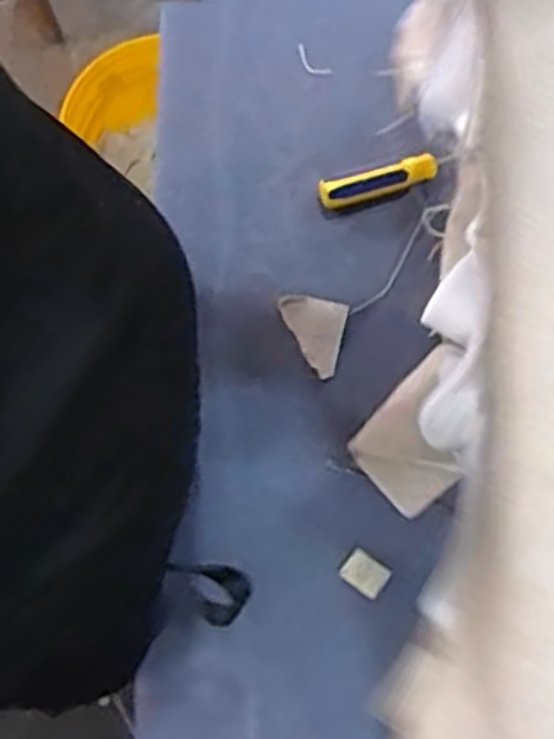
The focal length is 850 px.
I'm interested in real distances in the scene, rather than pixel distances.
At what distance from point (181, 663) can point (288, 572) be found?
0.351 ft

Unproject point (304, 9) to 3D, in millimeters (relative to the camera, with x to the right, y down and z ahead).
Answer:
(29, -373, 861)

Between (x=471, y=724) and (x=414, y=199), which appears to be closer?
(x=471, y=724)

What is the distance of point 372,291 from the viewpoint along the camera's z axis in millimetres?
777

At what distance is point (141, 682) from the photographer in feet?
2.286

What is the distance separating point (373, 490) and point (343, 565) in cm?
6.7

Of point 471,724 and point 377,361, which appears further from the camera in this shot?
point 377,361

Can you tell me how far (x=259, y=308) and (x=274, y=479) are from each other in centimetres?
15.5

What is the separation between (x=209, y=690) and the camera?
68.9 centimetres

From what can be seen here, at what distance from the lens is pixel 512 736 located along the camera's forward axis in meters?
0.369

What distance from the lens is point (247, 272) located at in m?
0.785

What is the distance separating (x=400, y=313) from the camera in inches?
30.30

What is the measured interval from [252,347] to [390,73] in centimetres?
30.7

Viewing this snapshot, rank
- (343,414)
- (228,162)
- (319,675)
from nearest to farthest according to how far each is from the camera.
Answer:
1. (319,675)
2. (343,414)
3. (228,162)

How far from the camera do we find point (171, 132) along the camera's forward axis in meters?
0.830

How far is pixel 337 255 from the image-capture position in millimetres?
788

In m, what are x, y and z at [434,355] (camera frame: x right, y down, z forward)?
(0.141, -0.013, 0.751)

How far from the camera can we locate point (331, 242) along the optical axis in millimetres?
792

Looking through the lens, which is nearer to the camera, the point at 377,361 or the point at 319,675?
the point at 319,675

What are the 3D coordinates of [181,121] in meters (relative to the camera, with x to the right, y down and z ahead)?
(-0.092, -0.244, 0.833)

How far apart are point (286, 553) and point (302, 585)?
0.029 meters

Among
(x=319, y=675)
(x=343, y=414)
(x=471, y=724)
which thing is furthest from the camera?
(x=343, y=414)

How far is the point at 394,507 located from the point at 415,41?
414 millimetres
